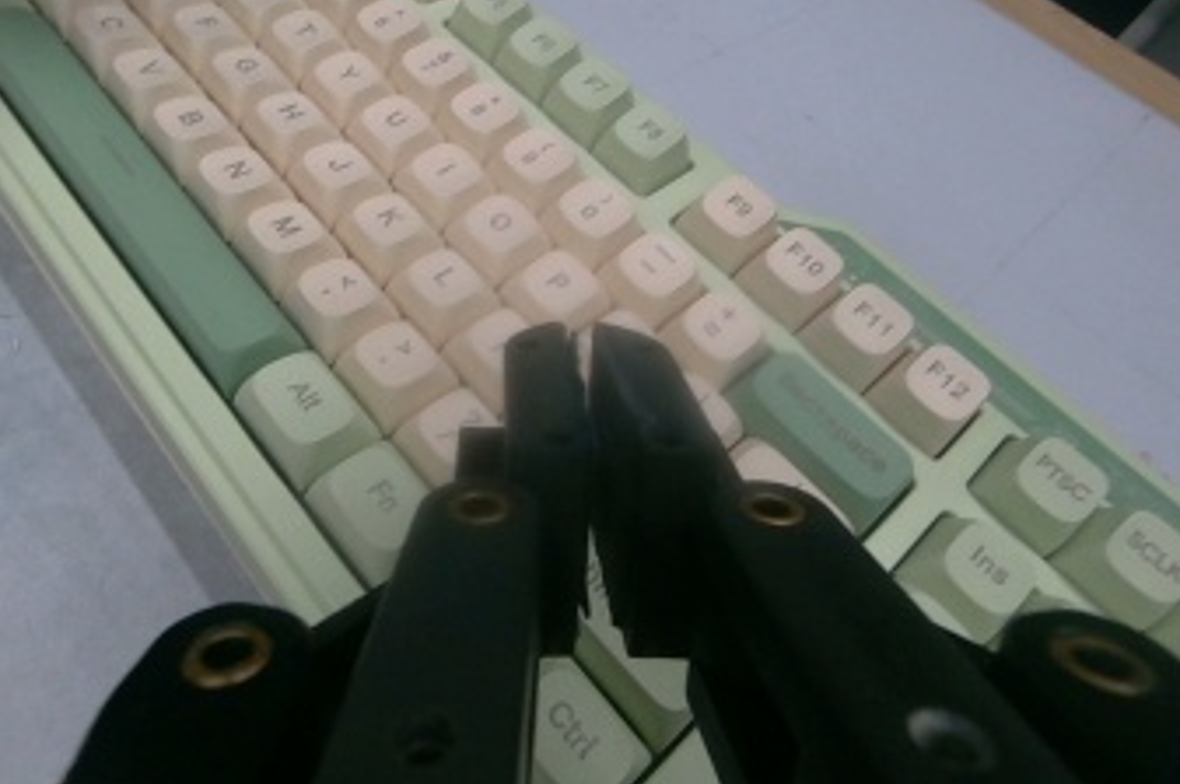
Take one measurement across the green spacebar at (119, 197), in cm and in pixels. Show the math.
Actual size: about 1.7 cm
Opposite edges: (96, 215), (163, 165)
Size in pixels = sqrt((163 - 96)^2 + (215 - 165)^2) = 84 px
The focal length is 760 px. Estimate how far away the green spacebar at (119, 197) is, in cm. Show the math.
Depth = focal length * actual size / size in pixels = 760 * 1.7 / 84 = 15.4 cm
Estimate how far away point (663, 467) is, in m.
0.08
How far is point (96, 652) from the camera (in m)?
0.13
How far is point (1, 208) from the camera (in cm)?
16.9
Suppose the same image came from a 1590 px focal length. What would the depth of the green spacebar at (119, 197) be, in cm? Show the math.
Depth = focal length * actual size / size in pixels = 1590 * 1.7 / 84 = 32.2 cm
